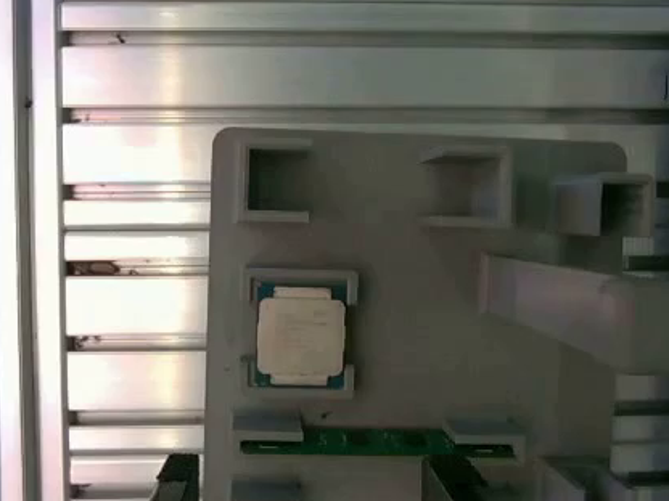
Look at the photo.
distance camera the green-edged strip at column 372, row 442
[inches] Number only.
12.9

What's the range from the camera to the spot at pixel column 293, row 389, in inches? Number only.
12.6

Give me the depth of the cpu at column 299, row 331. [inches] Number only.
12.5

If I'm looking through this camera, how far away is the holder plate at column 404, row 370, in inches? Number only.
13.4

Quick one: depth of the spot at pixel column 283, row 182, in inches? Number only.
12.8

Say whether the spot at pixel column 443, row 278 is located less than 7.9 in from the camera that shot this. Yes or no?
no

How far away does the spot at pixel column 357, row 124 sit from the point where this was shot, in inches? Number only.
13.2

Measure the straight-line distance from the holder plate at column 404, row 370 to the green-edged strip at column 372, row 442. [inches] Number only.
1.6

